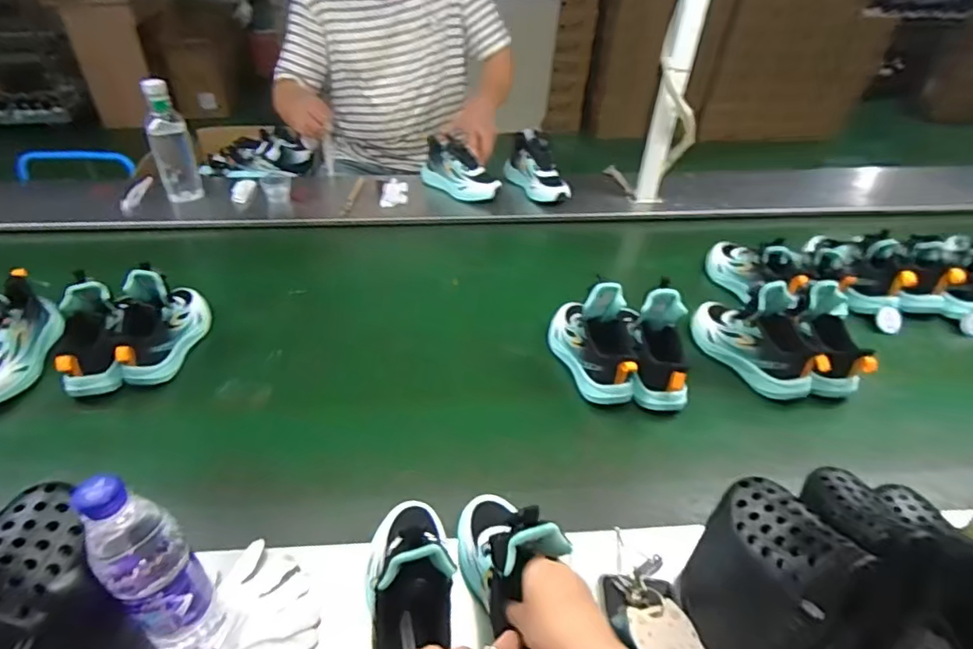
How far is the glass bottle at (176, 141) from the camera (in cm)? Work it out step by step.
Opposite edges: (153, 78), (185, 203)
True size ~ 27.4 cm
Apparent size = sqrt((185 - 153)**2 + (203 - 78)**2) = 129 px
Focal length ~ 540 px
Distance = focal length * true size / apparent size = 540 * 27.4 / 129 = 114.7 cm
